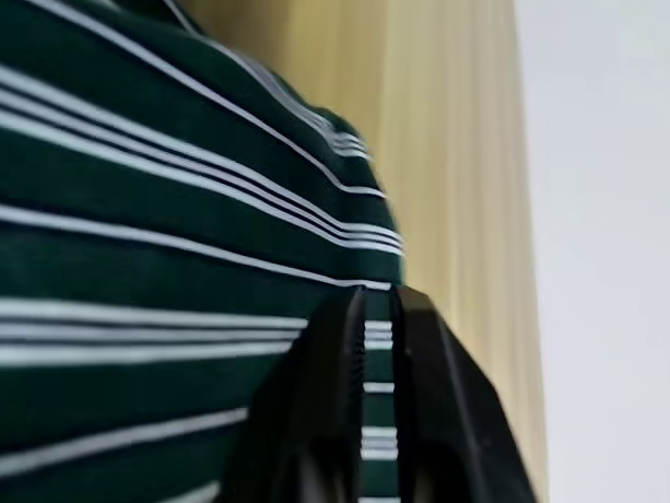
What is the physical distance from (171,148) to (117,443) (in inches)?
3.47

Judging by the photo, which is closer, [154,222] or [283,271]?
[154,222]

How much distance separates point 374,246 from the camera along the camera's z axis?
0.568ft

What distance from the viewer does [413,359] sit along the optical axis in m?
0.06

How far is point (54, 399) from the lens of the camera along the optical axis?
0.08 meters

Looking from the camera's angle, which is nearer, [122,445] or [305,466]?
[305,466]

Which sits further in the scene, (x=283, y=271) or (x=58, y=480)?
(x=283, y=271)

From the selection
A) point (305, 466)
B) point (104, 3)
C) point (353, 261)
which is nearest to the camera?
point (305, 466)

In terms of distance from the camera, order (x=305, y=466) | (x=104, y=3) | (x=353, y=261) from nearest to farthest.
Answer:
(x=305, y=466) → (x=104, y=3) → (x=353, y=261)

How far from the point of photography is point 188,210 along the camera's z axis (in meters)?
0.11

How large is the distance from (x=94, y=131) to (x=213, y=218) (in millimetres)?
39

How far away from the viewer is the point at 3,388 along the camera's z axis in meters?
0.08

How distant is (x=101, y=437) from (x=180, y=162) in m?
0.08

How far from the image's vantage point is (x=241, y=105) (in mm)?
130

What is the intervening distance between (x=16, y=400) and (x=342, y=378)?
79 mm

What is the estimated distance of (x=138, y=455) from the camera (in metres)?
0.10

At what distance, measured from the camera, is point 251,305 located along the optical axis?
12.8 centimetres

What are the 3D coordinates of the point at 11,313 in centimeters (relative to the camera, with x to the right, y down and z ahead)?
(-7.4, 1.4, 7.8)

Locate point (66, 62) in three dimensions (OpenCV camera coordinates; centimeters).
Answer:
(-7.1, -5.0, 9.3)

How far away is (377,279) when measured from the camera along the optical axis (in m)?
0.17

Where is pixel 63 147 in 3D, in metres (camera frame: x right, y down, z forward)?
(-0.068, -0.026, 0.088)
